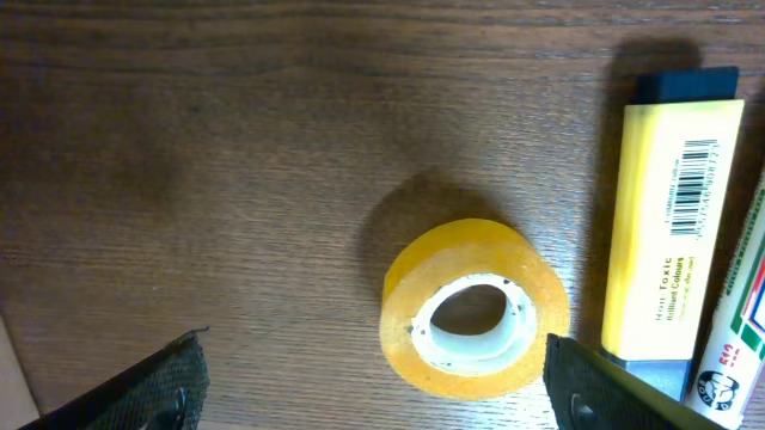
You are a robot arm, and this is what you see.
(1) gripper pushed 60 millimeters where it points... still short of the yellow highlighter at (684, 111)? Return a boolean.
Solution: False
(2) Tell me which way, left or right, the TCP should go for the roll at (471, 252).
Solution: right
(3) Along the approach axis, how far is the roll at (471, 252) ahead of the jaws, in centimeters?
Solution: 2.1
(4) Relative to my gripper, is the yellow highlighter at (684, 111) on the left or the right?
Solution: right
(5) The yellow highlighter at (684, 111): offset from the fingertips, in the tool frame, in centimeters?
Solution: right: 7.6 / up: 5.4 / forward: 2.7
